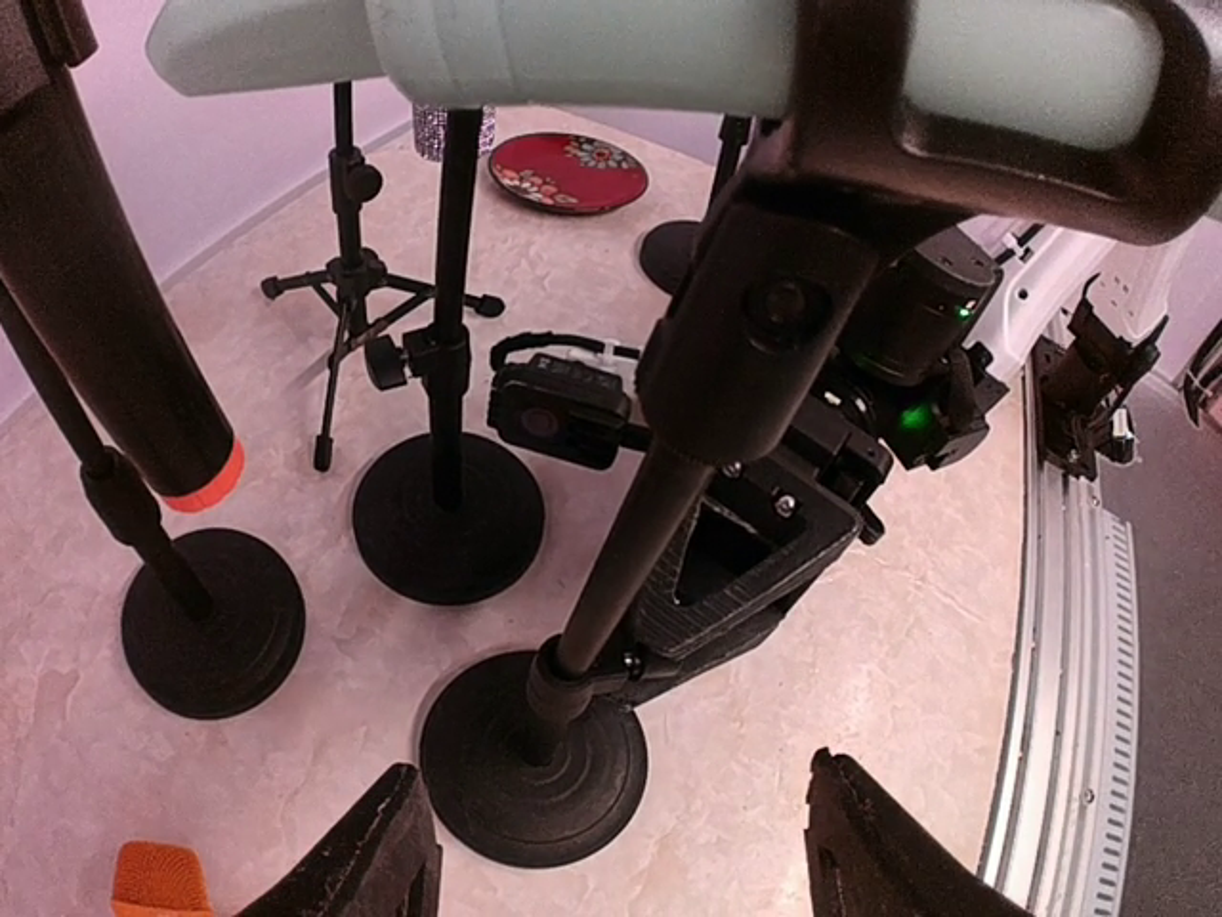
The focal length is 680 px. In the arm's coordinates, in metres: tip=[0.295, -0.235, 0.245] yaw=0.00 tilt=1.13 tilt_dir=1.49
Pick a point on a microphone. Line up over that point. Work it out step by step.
Microphone: pixel (73, 268)
Where the gripper would land: (538, 875)
Offset right in the picture: about -0.127 m
Offset up in the picture: about 0.087 m
Picture right, in the arm's axes = (cos(yaw), sin(yaw)) = (cos(0.00), sin(0.00)) = (1.000, 0.000)
Picture up, in the arm's axes = (-sin(yaw), cos(yaw)) = (0.000, 1.000)
Move = offset right * picture right + offset up * picture up = -0.127 * (1.000, 0.000) + 0.087 * (0.000, 1.000) = (-0.127, 0.087) m
Target = tip + move = (0.295, -0.235) + (-0.127, 0.087) = (0.168, -0.148) m
Length of the move = sqrt((-0.127)^2 + 0.087^2) = 0.154 m
Lined up before the move (within 0.02 m)? 0.154 >= 0.02, so no
